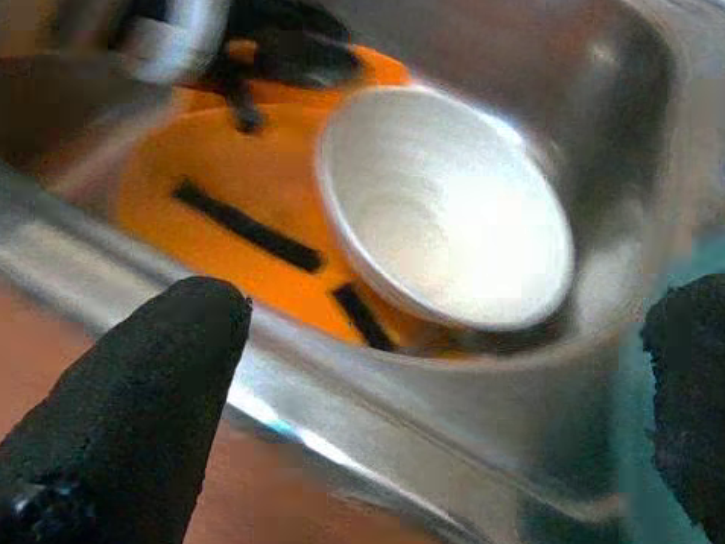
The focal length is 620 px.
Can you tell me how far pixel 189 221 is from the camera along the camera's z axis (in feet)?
1.09

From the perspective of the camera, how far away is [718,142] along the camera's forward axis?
0.977 ft

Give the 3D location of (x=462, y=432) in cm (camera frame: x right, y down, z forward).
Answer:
(2.7, 4.3, 16.4)

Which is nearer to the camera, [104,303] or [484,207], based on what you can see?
[104,303]

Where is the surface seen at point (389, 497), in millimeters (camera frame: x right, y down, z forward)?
(7, 54, 148)

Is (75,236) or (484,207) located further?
(484,207)

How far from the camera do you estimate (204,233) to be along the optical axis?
1.098 feet

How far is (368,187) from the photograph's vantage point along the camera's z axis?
366mm

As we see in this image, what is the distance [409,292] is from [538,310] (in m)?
0.07

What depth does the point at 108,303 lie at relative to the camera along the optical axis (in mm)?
169

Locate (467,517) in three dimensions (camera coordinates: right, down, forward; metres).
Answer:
(0.025, 0.059, 0.149)

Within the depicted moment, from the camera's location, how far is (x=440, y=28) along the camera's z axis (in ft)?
1.54

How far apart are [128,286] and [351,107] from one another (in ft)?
0.70

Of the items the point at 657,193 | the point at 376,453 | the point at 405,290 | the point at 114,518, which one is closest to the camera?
the point at 114,518

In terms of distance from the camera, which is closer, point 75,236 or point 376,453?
point 376,453

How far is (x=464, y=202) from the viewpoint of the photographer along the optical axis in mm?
386

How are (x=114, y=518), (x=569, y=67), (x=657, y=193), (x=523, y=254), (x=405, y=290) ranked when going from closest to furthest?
(x=114, y=518) < (x=657, y=193) < (x=405, y=290) < (x=523, y=254) < (x=569, y=67)

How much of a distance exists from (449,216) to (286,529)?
0.27 metres

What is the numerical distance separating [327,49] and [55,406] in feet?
0.94

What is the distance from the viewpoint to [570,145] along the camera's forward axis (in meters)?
0.43

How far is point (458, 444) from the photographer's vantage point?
0.16 meters

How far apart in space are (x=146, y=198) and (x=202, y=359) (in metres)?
0.26

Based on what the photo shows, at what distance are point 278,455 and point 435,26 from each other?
1.329 feet
